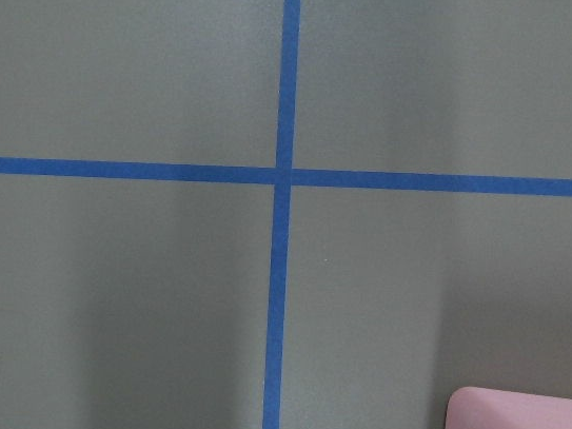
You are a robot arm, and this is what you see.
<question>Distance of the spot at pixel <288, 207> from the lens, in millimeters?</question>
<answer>About 291 mm</answer>
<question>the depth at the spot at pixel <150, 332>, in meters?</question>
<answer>About 0.290 m</answer>
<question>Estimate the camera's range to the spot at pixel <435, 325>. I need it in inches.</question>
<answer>About 11.4 in</answer>
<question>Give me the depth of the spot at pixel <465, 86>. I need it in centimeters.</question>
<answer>About 29.2 cm</answer>
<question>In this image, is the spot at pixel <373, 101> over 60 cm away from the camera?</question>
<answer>No</answer>
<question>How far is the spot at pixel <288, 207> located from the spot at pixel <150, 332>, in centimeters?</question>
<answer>About 11.2 cm</answer>
